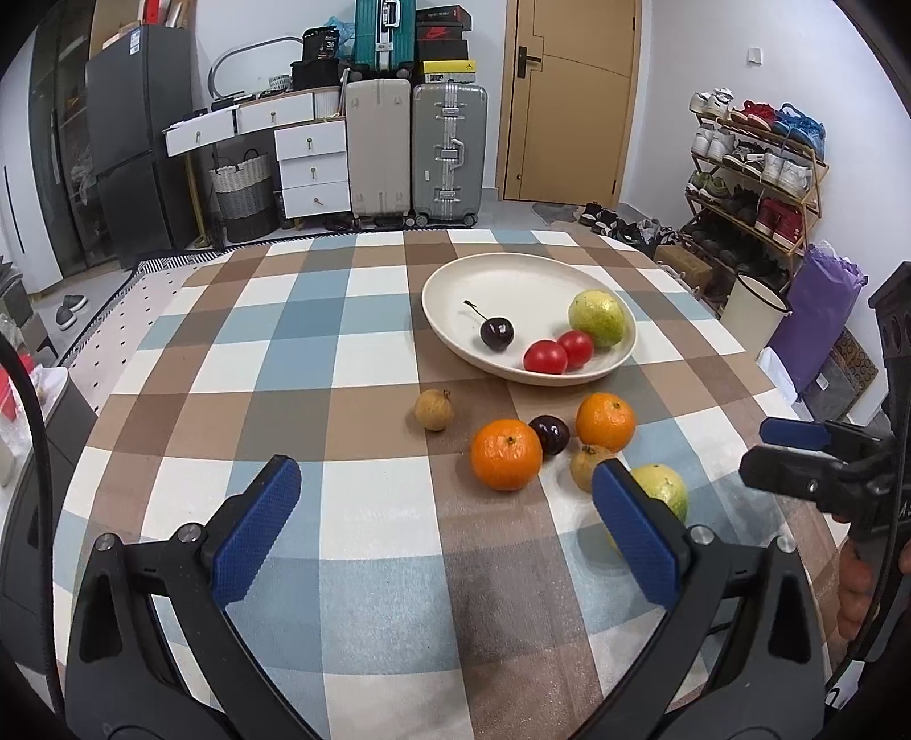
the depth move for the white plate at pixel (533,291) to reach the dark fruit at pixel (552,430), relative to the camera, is closer
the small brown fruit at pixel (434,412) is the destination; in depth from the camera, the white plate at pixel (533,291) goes closer
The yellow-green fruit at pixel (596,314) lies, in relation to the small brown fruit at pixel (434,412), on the right side of it in the image.
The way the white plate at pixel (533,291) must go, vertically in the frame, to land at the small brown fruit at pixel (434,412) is down.
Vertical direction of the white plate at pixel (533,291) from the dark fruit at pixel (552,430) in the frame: up
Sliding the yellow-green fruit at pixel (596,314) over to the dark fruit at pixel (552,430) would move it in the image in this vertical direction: down.
